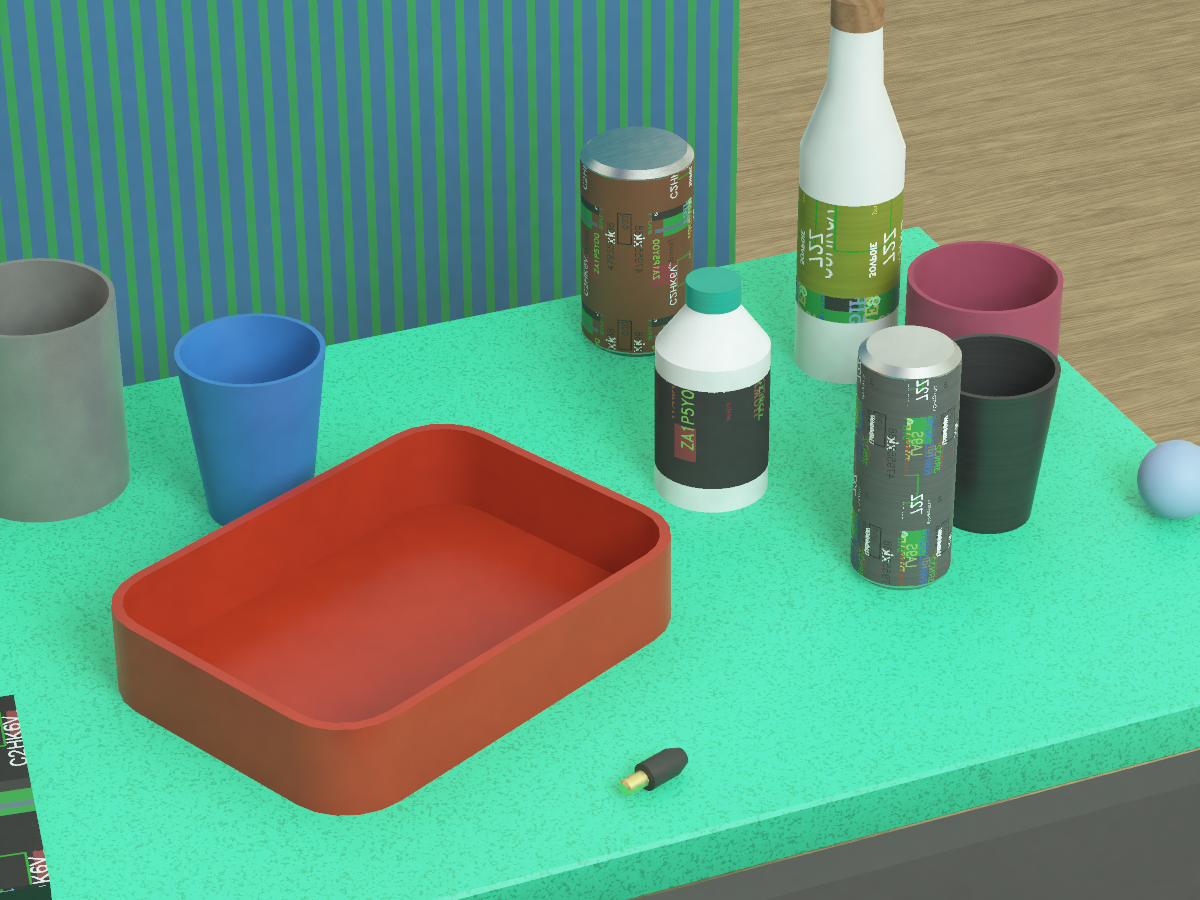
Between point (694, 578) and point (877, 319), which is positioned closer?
point (694, 578)

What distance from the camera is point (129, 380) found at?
92.18 inches

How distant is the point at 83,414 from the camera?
1.84 metres

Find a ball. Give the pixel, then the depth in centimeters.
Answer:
[1171, 479], 183.8 centimeters

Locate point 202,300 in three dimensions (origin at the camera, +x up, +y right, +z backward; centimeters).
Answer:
(10.1, -27.0, -233.4)

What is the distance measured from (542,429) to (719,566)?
174 mm

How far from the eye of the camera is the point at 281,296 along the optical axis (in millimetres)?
2357

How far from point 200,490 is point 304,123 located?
471 millimetres

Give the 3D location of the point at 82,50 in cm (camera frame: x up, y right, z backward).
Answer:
(25.7, -33.3, -221.1)

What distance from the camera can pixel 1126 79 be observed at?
4003 millimetres

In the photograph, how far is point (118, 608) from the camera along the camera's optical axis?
1703 mm

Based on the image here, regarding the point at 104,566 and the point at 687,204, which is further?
the point at 687,204

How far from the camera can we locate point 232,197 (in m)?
2.31

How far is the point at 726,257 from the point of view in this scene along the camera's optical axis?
2487 mm

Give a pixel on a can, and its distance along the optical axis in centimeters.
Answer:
(634, 236), 197.7 centimeters

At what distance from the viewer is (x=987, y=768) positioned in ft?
5.51

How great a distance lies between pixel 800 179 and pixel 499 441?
25.1 centimetres

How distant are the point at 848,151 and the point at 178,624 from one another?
0.47 m

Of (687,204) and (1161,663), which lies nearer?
(1161,663)
